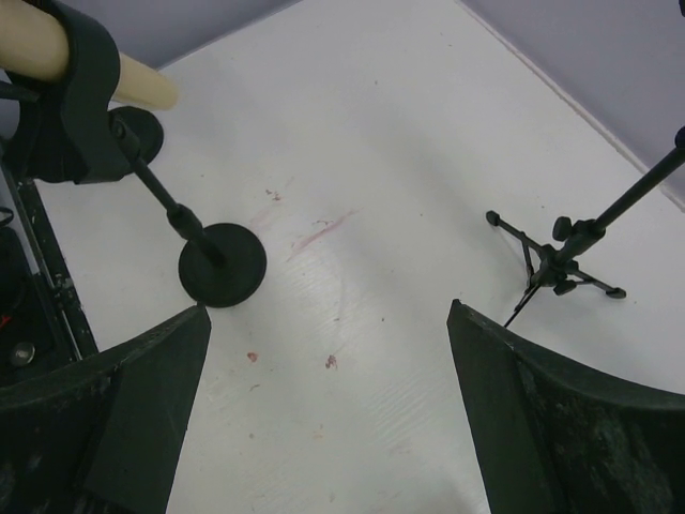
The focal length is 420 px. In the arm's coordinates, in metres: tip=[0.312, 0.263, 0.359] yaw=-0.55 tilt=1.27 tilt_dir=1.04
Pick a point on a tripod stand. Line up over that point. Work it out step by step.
Tripod stand: at (579, 236)
Where the gripper would land: (358, 398)
Offset right in the picture ≈ 0.194 m
Offset up in the picture ≈ 0.114 m
Picture right, in the arm's axes = (cos(yaw), sin(yaw)) = (cos(-0.55), sin(-0.55)) = (0.853, -0.523)
Picture up, in the arm's axes = (-sin(yaw), cos(yaw)) = (0.523, 0.853)
Move = offset right · picture right + offset up · picture up = 0.194 · (0.853, -0.523) + 0.114 · (0.523, 0.853) = (0.225, -0.004) m
New position = tip + move = (0.312, 0.263) + (0.225, -0.004) = (0.537, 0.259) m
Length of the move = √(0.225² + (-0.004)²) = 0.225 m
Lined up before the move (within 0.02 m)? 0.225 ≥ 0.02, so no
